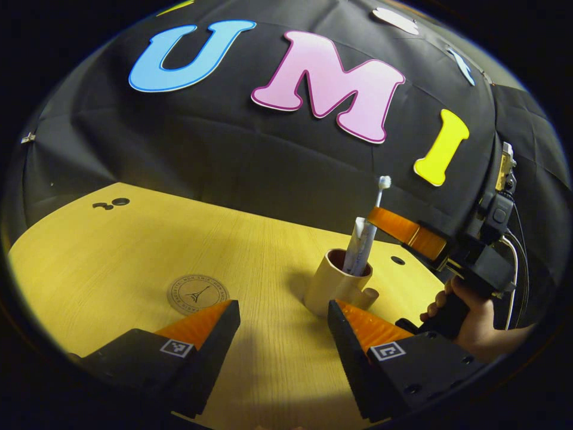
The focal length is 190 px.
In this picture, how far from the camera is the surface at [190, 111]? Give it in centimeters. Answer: 37
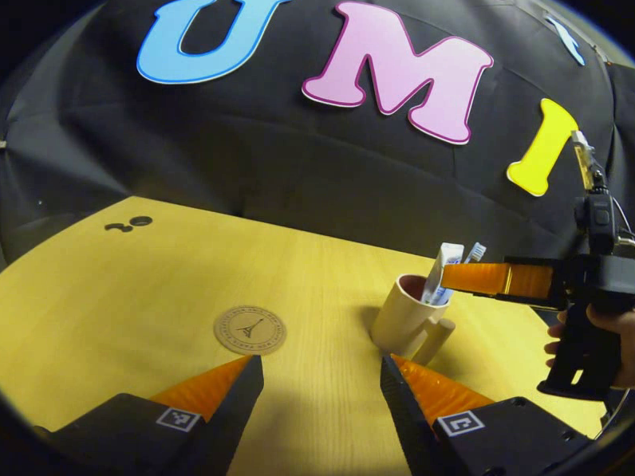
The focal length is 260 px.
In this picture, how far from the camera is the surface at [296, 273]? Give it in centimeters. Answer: 43
